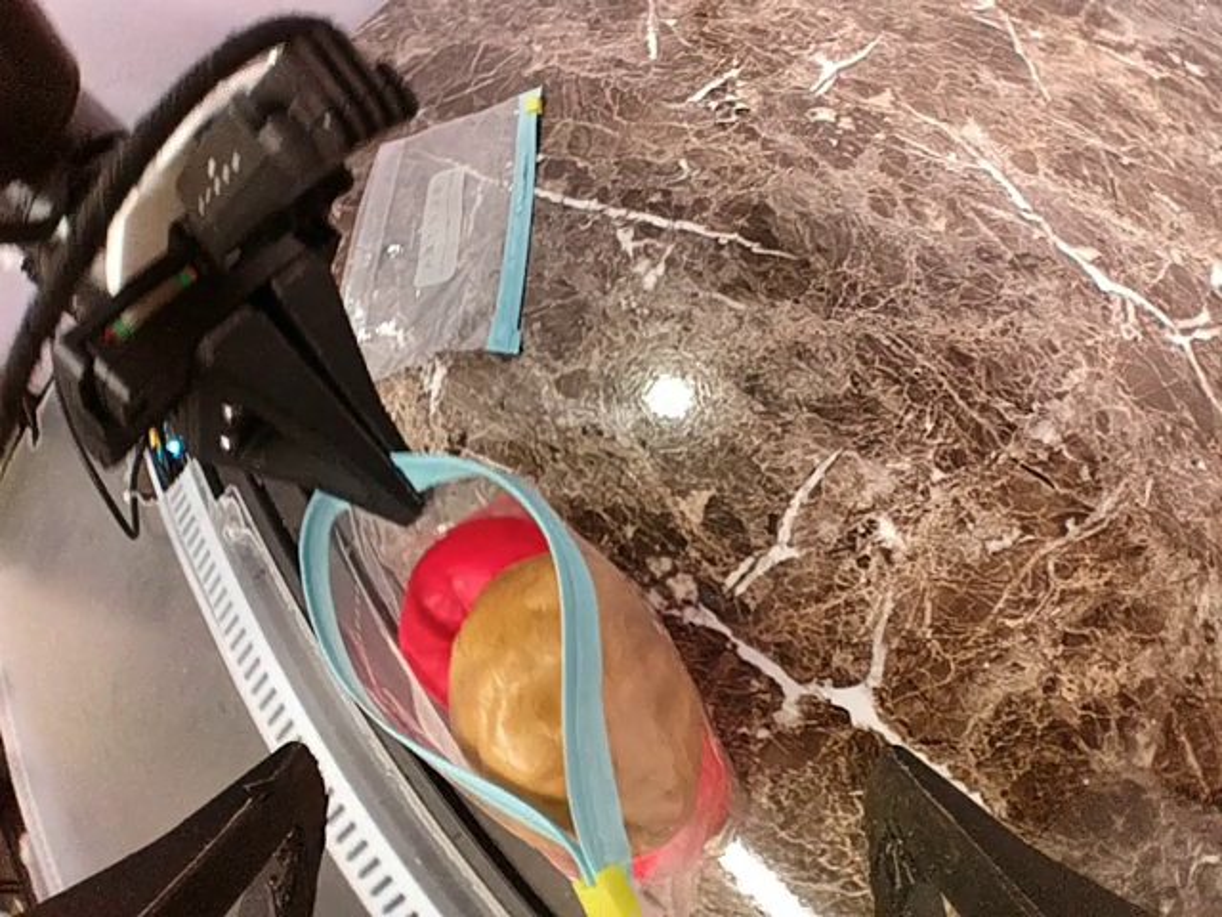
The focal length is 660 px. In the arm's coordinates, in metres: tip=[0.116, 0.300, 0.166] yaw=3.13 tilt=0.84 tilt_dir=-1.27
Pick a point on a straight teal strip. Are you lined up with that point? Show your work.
Straight teal strip: at (506, 323)
Going straight down, the gripper lands at: (679, 753)
Offset right in the image: about -0.101 m
Offset up in the image: about 0.195 m
Image right, in the arm's axes = (cos(yaw), sin(yaw)) = (cos(3.13), sin(3.13)) = (-1.000, 0.012)
Image up, in the arm's axes = (-sin(yaw), cos(yaw)) = (-0.012, -1.000)
Move = offset right * image right + offset up * image up = -0.101 * (-1.000, 0.012) + 0.195 * (-0.012, -1.000) = (0.099, -0.196) m
New position = tip + move = (0.116, 0.300) + (0.099, -0.196) = (0.215, 0.104) m
Length of the move = sqrt(0.099^2 + (-0.196)^2) = 0.220 m
Lined up (within 0.02 m)? 0.220 >= 0.02, so no
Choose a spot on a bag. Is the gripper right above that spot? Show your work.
Bag: at (434, 276)
Going straight down, the gripper lands at: (679, 753)
Offset right in the image: about -0.152 m
Offset up in the image: about 0.240 m
Image right, in the arm's axes = (cos(yaw), sin(yaw)) = (cos(3.13), sin(3.13)) = (-1.000, 0.012)
Image up, in the arm's axes = (-sin(yaw), cos(yaw)) = (-0.012, -1.000)
Move = offset right * image right + offset up * image up = -0.152 * (-1.000, 0.012) + 0.240 * (-0.012, -1.000) = (0.149, -0.242) m
New position = tip + move = (0.116, 0.300) + (0.149, -0.242) = (0.265, 0.058) m
Length of the move = sqrt(0.149^2 + (-0.242)^2) = 0.284 m
Lined up (within 0.02 m)? 0.284 >= 0.02, so no
